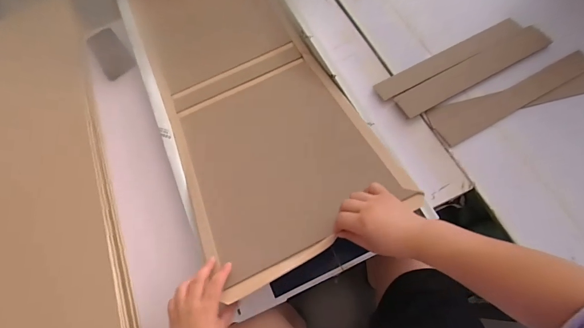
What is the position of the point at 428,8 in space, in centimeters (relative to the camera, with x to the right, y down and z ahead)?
(34.0, -38.7, 84.9)

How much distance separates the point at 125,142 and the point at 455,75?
0.747m

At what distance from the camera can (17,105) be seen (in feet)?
2.655

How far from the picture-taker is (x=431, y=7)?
84.5 centimetres

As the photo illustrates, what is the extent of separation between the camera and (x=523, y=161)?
2.037 feet

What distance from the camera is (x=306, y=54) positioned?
0.824 meters

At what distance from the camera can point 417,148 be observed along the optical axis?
709mm

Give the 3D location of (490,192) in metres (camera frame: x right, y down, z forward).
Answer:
(0.419, 0.061, 0.720)

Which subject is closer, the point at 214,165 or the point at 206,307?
the point at 206,307

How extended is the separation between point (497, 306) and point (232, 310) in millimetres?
364

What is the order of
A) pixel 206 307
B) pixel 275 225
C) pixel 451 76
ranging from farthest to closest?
pixel 451 76
pixel 275 225
pixel 206 307

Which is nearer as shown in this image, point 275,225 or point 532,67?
point 275,225

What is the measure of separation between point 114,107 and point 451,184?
75.3 cm

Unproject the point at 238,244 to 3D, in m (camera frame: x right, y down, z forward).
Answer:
(-0.108, 0.161, 0.686)

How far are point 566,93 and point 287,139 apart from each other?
1.989ft

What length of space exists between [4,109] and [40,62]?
5.38 inches

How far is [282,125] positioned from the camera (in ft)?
2.286

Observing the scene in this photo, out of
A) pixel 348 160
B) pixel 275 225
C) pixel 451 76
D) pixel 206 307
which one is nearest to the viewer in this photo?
pixel 206 307

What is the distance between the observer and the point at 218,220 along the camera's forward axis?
2.302 feet

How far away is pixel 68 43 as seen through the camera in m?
0.842

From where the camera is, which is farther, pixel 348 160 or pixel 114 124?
pixel 114 124

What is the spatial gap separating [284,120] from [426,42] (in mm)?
416

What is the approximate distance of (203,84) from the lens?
31.80 inches
